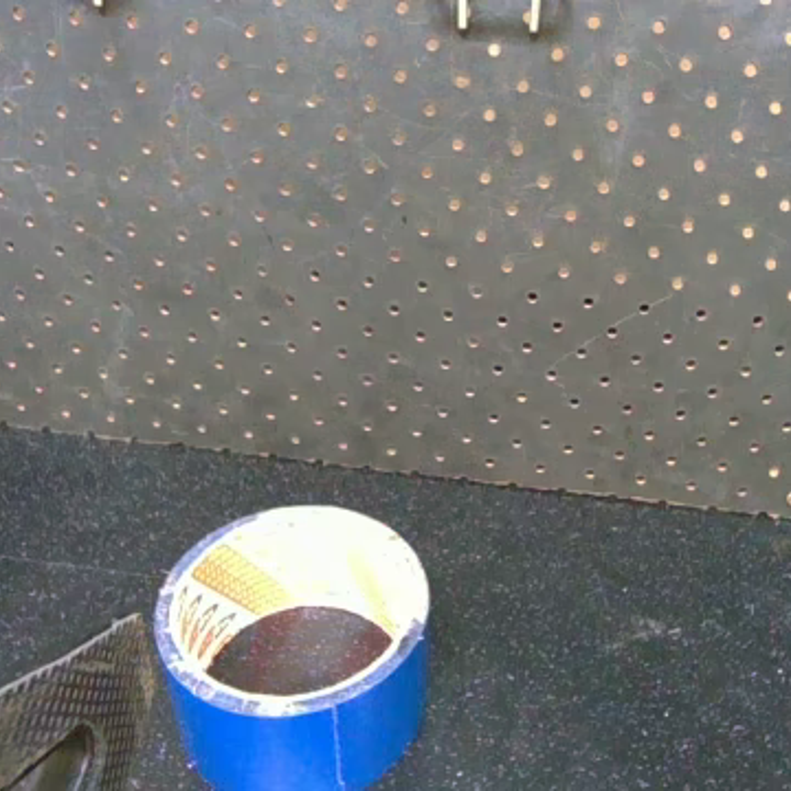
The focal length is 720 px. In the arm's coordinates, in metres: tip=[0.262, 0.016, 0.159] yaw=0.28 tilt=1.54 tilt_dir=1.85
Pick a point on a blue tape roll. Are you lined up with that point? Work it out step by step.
Blue tape roll: pixel (295, 647)
Where the gripper would land if it went straight down: below the picture
Offset right in the picture: about -0.066 m
Offset up in the picture: about 0.124 m
Picture right, in the arm's axes = (cos(yaw), sin(yaw)) = (cos(0.28), sin(0.28)) = (0.961, 0.276)
Picture up, in the arm's axes = (-sin(yaw), cos(yaw)) = (-0.276, 0.961)
Move = offset right * picture right + offset up * picture up = -0.066 * (0.961, 0.276) + 0.124 * (-0.276, 0.961) = (-0.098, 0.101) m
New position = tip + move = (0.262, 0.016) + (-0.098, 0.101) = (0.164, 0.117) m
Length of the move = sqrt((-0.098)^2 + 0.101^2) = 0.141 m
Lined up (within 0.02 m)? 0.141 >= 0.02, so no
